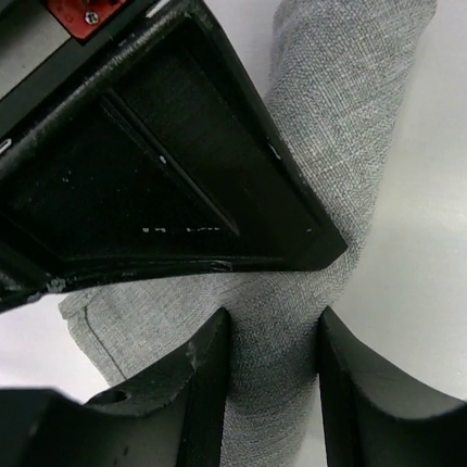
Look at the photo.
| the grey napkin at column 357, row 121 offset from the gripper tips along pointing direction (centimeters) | 3.2 |
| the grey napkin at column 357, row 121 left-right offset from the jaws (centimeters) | right 2.6 |
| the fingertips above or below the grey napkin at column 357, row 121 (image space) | below |
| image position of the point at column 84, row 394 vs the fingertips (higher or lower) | lower |
